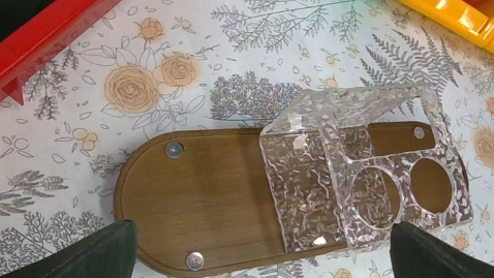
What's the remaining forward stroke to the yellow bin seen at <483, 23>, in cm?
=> About 33.4 cm.
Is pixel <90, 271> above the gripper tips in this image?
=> No.
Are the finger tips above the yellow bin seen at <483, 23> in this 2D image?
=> No.
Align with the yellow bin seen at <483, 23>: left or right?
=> Right.
